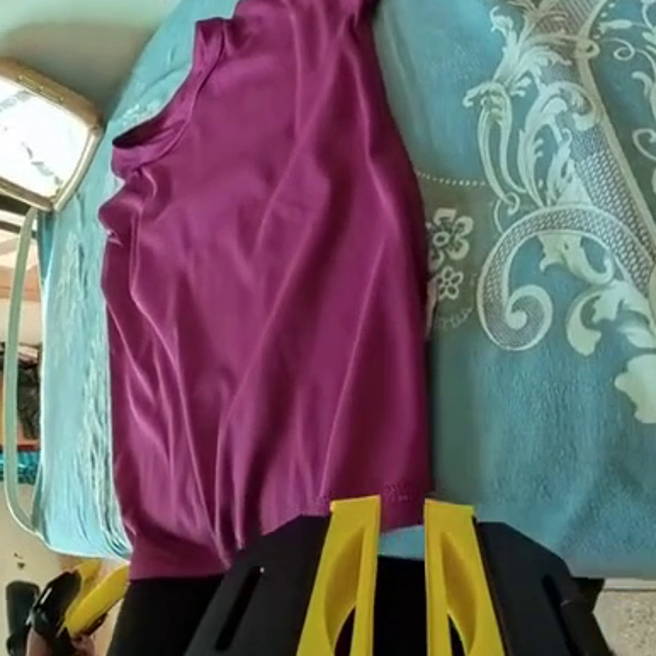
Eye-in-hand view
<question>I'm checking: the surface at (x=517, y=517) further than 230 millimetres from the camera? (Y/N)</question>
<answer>N</answer>
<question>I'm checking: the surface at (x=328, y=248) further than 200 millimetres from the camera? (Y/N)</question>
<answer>Y</answer>
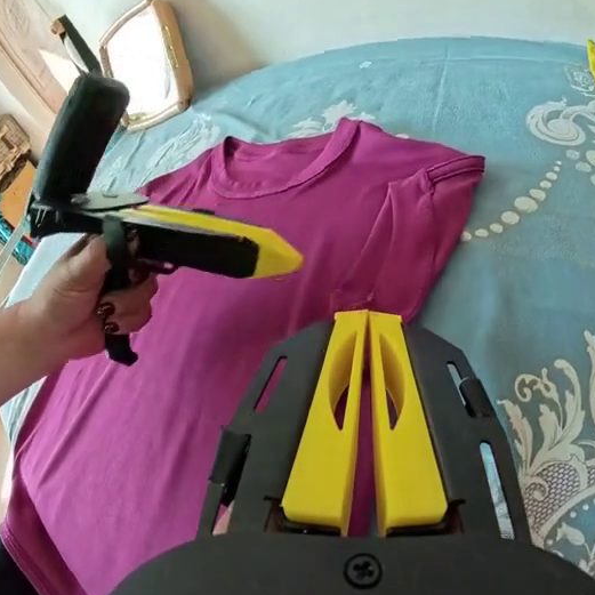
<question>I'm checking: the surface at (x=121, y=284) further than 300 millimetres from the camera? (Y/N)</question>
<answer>N</answer>
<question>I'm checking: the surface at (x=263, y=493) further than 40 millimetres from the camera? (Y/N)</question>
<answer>Y</answer>
